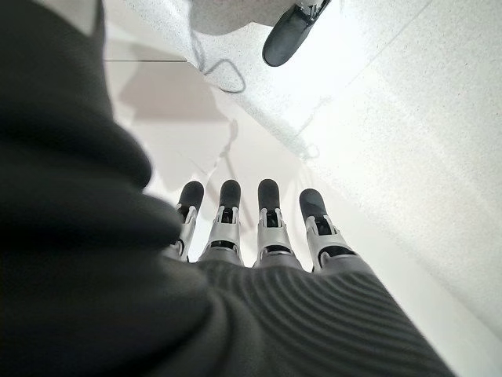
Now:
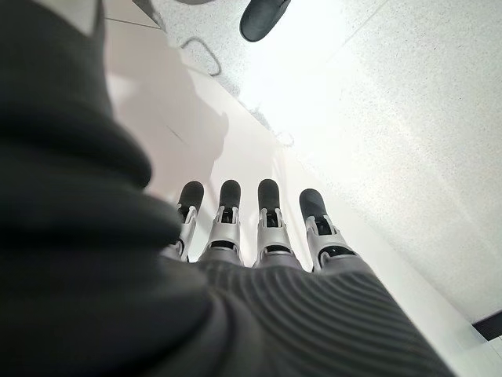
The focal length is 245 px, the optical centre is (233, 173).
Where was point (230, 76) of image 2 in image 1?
[252, 100]
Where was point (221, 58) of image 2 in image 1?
[244, 83]
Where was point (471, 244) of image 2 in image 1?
out of view
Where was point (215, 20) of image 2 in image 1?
[238, 49]
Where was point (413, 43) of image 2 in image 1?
[443, 60]
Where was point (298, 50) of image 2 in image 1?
[321, 72]
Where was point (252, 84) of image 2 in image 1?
[274, 106]
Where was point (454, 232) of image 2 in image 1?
[497, 254]
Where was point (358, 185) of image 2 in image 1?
[389, 205]
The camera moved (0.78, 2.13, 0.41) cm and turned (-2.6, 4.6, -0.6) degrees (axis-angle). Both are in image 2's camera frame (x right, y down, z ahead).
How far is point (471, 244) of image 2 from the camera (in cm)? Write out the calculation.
In image 1: out of view, so can't triangulate
Depth by eye ≈ 73.7 cm
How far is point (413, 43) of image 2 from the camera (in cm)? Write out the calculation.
In image 1: (443, 60)
Lens distortion: too large to triangulate
Depth by eye ≈ 50.9 cm
